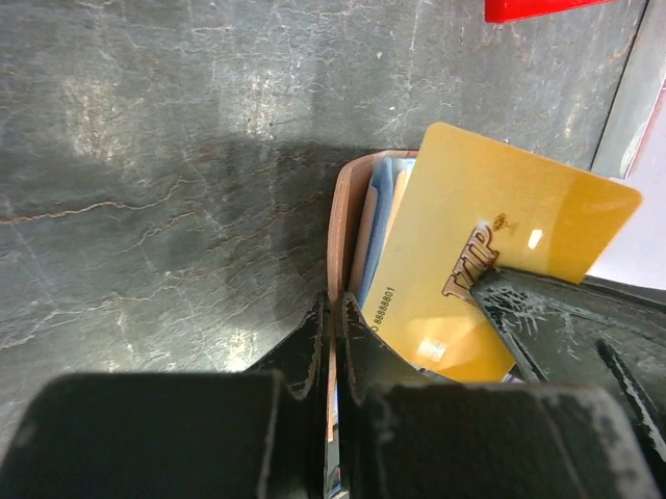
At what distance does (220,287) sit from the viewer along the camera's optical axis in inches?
6.20

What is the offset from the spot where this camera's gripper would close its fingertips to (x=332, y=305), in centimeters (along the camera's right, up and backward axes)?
(0.0, 0.2, 1.6)

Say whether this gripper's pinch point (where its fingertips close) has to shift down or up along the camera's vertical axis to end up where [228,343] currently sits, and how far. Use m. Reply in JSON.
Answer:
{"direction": "down", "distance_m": 0.020}

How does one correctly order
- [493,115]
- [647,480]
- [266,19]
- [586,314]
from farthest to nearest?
[493,115] → [266,19] → [586,314] → [647,480]

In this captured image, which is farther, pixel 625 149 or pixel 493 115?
pixel 625 149

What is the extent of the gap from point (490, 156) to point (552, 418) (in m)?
0.085

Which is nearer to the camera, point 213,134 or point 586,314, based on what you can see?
point 586,314

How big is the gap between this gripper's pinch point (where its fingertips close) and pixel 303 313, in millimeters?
54

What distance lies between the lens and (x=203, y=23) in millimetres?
117

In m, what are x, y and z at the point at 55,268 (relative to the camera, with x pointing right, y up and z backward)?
(-0.079, -0.005, -0.113)

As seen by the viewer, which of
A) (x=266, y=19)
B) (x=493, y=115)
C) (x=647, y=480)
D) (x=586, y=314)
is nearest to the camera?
(x=647, y=480)

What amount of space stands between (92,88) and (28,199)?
0.107 feet

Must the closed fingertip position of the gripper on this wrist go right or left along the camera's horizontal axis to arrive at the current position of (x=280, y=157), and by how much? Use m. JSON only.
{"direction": "left", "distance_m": 0.020}

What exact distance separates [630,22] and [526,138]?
0.217 m

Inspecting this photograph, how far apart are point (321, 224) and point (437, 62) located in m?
0.102

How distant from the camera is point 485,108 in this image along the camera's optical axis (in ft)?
0.843

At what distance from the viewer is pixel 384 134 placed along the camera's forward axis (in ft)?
0.637

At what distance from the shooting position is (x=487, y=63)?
0.239 m

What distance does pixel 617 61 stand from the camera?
1.399 ft

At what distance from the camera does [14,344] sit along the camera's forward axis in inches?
4.44

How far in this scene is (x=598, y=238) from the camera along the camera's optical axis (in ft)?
0.341

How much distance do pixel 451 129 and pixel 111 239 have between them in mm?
102

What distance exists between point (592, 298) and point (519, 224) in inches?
1.12

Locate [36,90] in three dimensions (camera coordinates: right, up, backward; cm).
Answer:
(-7.2, 3.8, -9.6)

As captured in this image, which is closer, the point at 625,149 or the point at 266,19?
the point at 266,19

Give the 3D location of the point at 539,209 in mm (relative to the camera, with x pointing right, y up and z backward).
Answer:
(52, 11, -106)

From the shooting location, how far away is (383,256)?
0.130 metres
